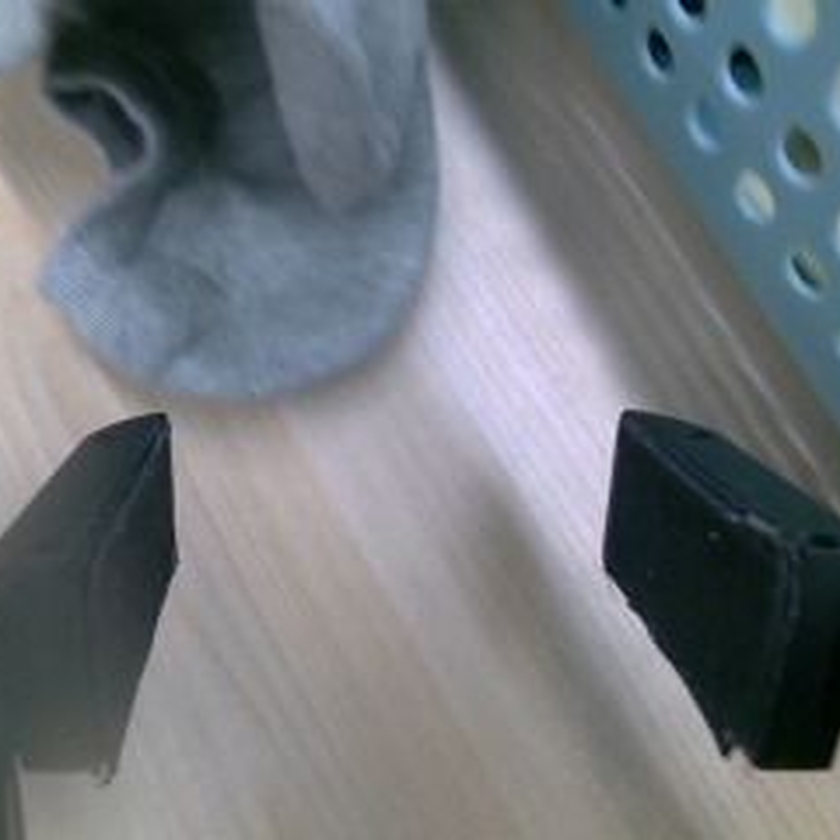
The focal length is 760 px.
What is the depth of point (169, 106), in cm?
13.9
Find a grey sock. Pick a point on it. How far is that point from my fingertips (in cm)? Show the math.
Where the fingertips would meet: at (384, 463), depth ≈ 11.2 cm
Grey sock: at (236, 271), depth ≈ 14.9 cm
Ahead = object depth − fingertip depth = 14.9 − 11.2 = 3.7 cm
Right of the fingertips ≈ -2.6 cm
Down from the fingertips ≈ -3.5 cm
Distance = √(ahead² + right² + down²) = √(3.7² + (-2.6)² + (-3.5)²) = 5.7 cm
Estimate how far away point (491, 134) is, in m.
0.154
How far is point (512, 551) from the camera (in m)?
0.144
